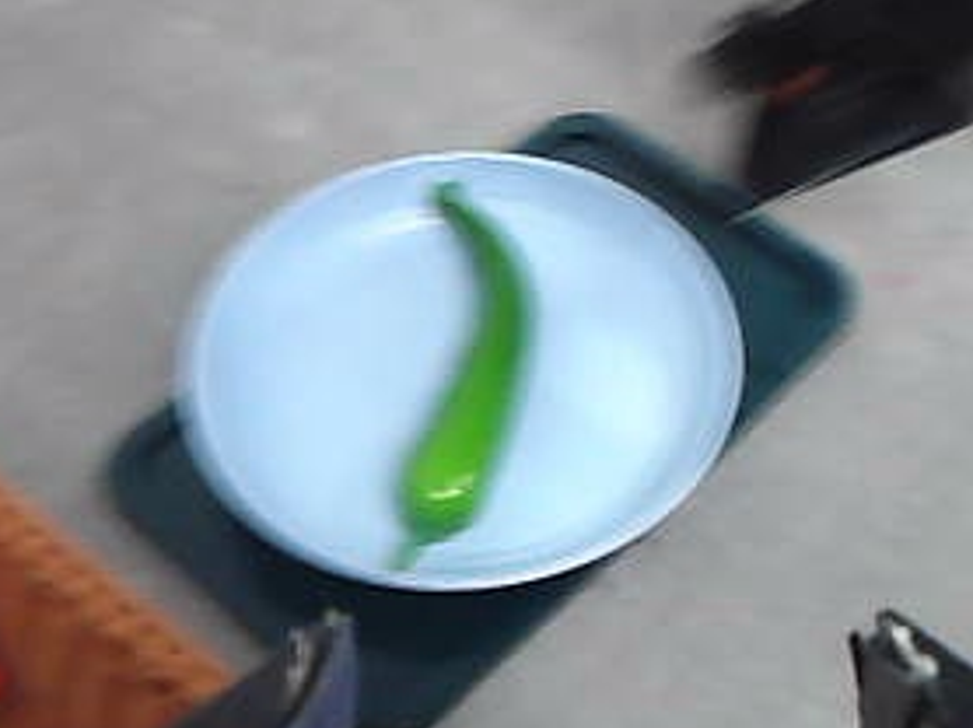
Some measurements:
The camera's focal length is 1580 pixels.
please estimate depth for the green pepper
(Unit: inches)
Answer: 21.8
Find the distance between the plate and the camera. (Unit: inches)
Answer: 24.2
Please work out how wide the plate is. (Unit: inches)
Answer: 8.1
